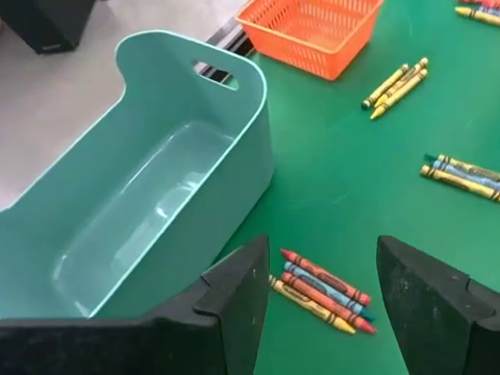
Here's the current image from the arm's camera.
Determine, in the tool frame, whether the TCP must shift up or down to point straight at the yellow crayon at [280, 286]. down
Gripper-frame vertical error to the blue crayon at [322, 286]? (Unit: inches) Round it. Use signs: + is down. 5
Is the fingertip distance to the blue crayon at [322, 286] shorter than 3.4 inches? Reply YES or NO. NO
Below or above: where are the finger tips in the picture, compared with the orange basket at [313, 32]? below
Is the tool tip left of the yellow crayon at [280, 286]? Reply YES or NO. NO
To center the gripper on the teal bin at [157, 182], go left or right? left
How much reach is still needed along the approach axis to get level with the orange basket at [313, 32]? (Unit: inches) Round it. 16
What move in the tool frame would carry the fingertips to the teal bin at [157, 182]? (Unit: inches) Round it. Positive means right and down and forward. (-6, 3, 10)
